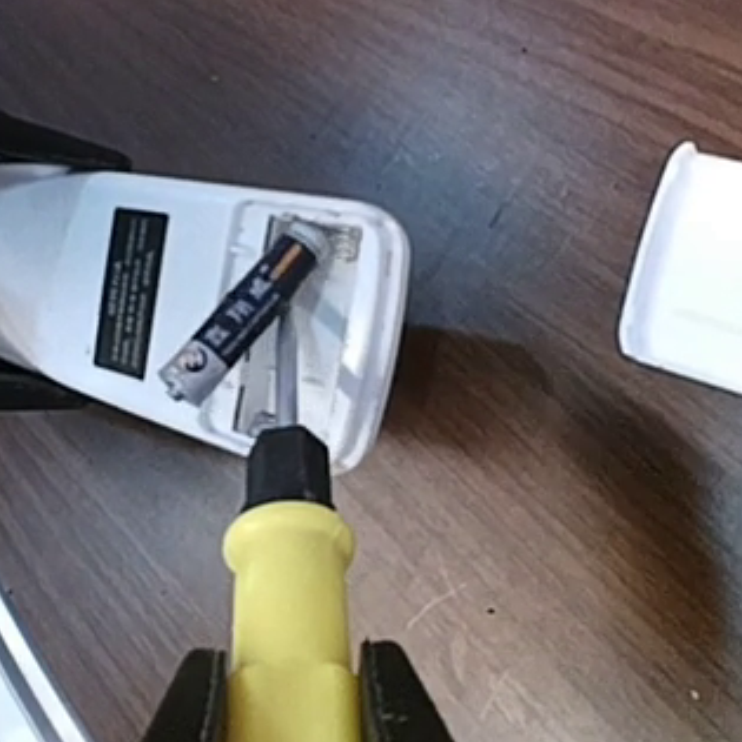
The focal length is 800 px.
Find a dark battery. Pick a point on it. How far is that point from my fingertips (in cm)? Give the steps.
Where the fingertips would meet: pixel (292, 682), depth ≈ 9.2 cm
Dark battery: pixel (250, 307), depth ≈ 15.1 cm
Ahead = object depth − fingertip depth = 15.1 − 9.2 = 5.9 cm
Right of the fingertips ≈ -0.7 cm
Down from the fingertips ≈ -4.5 cm
Straight-line distance = √(ahead² + right² + down²) = √(5.9² + (-0.7)² + (-4.5)²) = 7.5 cm
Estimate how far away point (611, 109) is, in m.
0.179
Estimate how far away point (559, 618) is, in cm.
15.3
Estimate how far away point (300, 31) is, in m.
0.240
